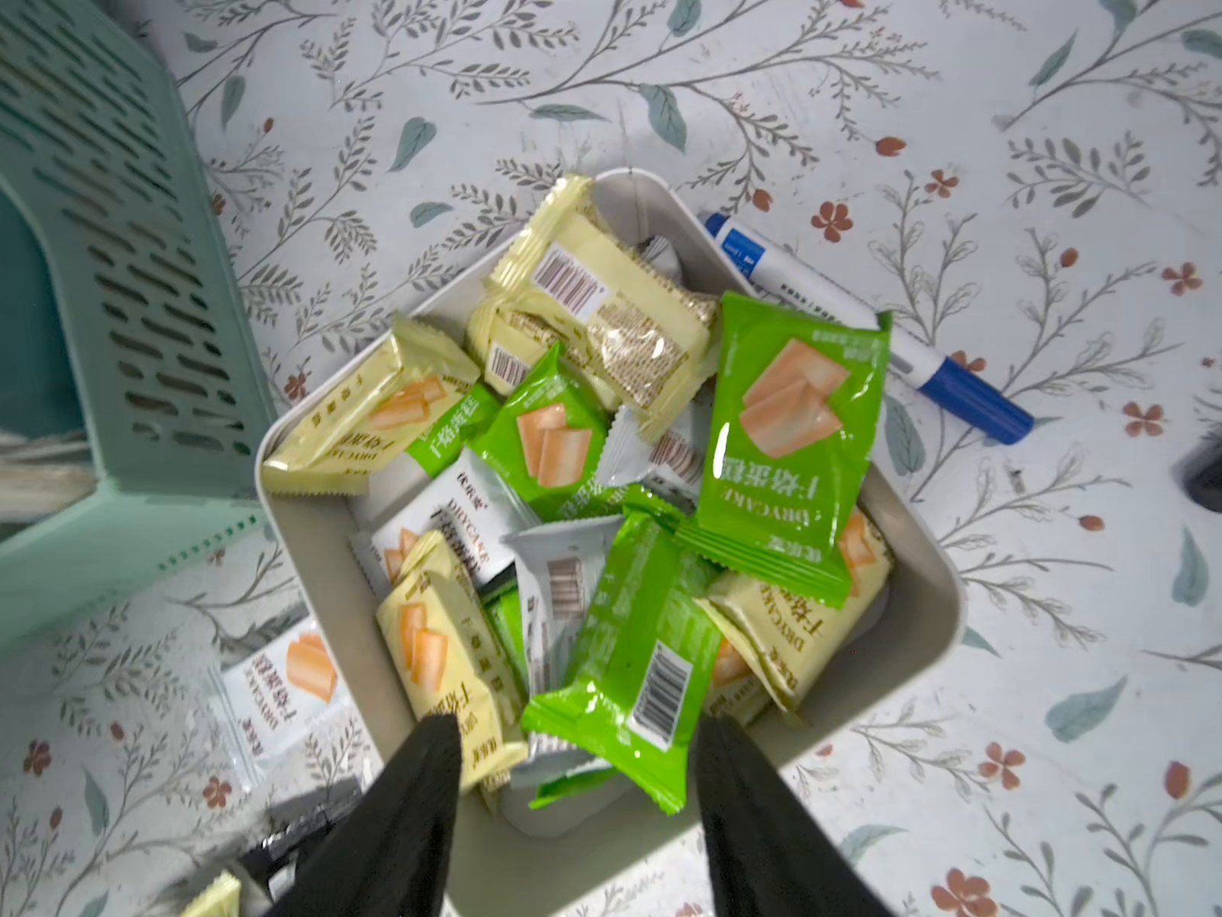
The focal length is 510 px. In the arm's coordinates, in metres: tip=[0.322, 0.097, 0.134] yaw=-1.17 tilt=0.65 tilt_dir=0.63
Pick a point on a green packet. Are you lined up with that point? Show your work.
Green packet: at (626, 667)
Where the gripper would land if lowered straight down: (622, 664)
Gap right in the picture ≈ 0.002 m
Gap up in the picture ≈ -0.001 m
Picture right, in the arm's axes = (cos(yaw), sin(yaw)) = (cos(-1.17), sin(-1.17)) = (0.390, -0.921)
Picture up, in the arm's axes = (-sin(yaw), cos(yaw)) = (0.921, 0.390)
Move = gap right * picture right + gap up * picture up = 0.002 * (0.390, -0.921) + (-0.001) * (0.921, 0.390) = (0.000, -0.002) m
Target = tip + move = (0.322, 0.097) + (0.000, -0.002) = (0.322, 0.095) m
Distance to move = sqrt(0.000^2 + (-0.002)^2) = 0.002 m
Lined up (within 0.02 m)? 0.002 < 0.02, so yes
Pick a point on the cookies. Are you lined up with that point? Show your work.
Cookies: at (569, 443)
Where the gripper would land if lowered straight down: (622, 664)
Gap right in the picture ≈ -0.022 m
Gap up in the picture ≈ 0.069 m
Picture right, in the arm's axes = (cos(yaw), sin(yaw)) = (cos(-1.17), sin(-1.17)) = (0.390, -0.921)
Picture up, in the arm's axes = (-sin(yaw), cos(yaw)) = (0.921, 0.390)
Move = gap right * picture right + gap up * picture up = -0.022 * (0.390, -0.921) + 0.069 * (0.921, 0.390) = (0.055, 0.047) m
Target = tip + move = (0.322, 0.097) + (0.055, 0.047) = (0.377, 0.144) m
Distance to move = sqrt(0.055^2 + 0.047^2) = 0.072 m
Lined up (within 0.02 m)? 0.072 >= 0.02, so no
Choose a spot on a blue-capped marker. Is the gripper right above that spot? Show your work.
Blue-capped marker: at (975, 401)
Where the gripper would land if lowered straight down: (622, 664)
Gap right in the picture ≈ 0.130 m
Gap up in the picture ≈ 0.084 m
Picture right, in the arm's axes = (cos(yaw), sin(yaw)) = (cos(-1.17), sin(-1.17)) = (0.390, -0.921)
Picture up, in the arm's axes = (-sin(yaw), cos(yaw)) = (0.921, 0.390)
Move = gap right * picture right + gap up * picture up = 0.130 * (0.390, -0.921) + 0.084 * (0.921, 0.390) = (0.128, -0.087) m
Target = tip + move = (0.322, 0.097) + (0.128, -0.087) = (0.450, 0.010) m
Distance to move = sqrt(0.128^2 + (-0.087)^2) = 0.155 m
Lined up (within 0.02 m)? 0.155 >= 0.02, so no
